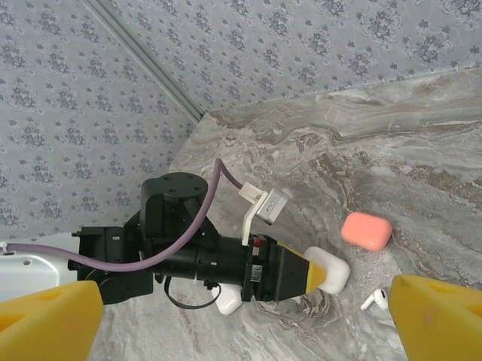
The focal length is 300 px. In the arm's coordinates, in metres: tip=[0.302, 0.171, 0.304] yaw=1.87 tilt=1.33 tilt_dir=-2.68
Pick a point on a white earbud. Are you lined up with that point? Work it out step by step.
White earbud: pixel (379, 297)
Going straight down, the gripper lands: below the picture
Offset right in the picture ≈ 0.004 m
Offset up in the picture ≈ 0.104 m
Picture right, in the arm's axes = (cos(yaw), sin(yaw)) = (cos(1.87), sin(1.87)) = (-0.295, 0.956)
Picture up, in the arm's axes = (-sin(yaw), cos(yaw)) = (-0.956, -0.295)
Move = offset right × picture right + offset up × picture up = 0.004 × (-0.295, 0.956) + 0.104 × (-0.956, -0.295) = (-0.101, -0.027) m
Target = tip + move = (0.302, 0.171) + (-0.101, -0.027) = (0.201, 0.144) m
Distance to move = √((-0.101)² + (-0.027)²) = 0.105 m
Lined up (within 0.02 m)? 0.105 ≥ 0.02, so no
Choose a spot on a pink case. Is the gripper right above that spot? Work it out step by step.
Pink case: pixel (367, 231)
Going straight down, the gripper lands: below the picture
Offset right in the picture ≈ 0.018 m
Offset up in the picture ≈ 0.181 m
Picture right, in the arm's axes = (cos(yaw), sin(yaw)) = (cos(1.87), sin(1.87)) = (-0.295, 0.956)
Picture up, in the arm's axes = (-sin(yaw), cos(yaw)) = (-0.956, -0.295)
Move = offset right × picture right + offset up × picture up = 0.018 × (-0.295, 0.956) + 0.181 × (-0.956, -0.295) = (-0.178, -0.036) m
Target = tip + move = (0.302, 0.171) + (-0.178, -0.036) = (0.124, 0.135) m
Distance to move = √((-0.178)² + (-0.036)²) = 0.182 m
Lined up (within 0.02 m)? 0.182 ≥ 0.02, so no
